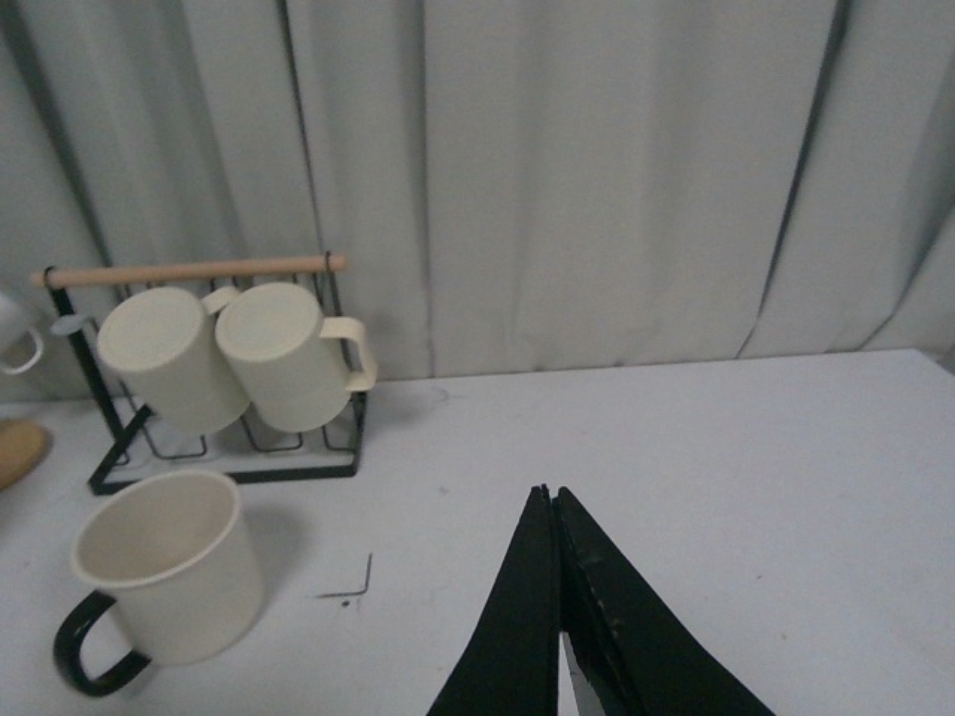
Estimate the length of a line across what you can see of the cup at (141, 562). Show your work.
Real size ≈ 11.0 cm
Edges: (116, 494), (178, 662)
Size in the image = √((178 − 116)² + (662 − 494)²) = 179 px
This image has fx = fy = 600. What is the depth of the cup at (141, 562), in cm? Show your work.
Distance from the camera = focal length × real size / size in the image = 600 × 11.0 / 179 = 36.9 cm
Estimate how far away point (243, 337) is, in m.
0.418
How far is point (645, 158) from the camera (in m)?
0.514
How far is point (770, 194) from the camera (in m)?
0.541
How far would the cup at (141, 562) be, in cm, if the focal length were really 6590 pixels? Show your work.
Distance from the camera = focal length × real size / size in the image = 6590 × 11.0 / 179 = 405.0 cm
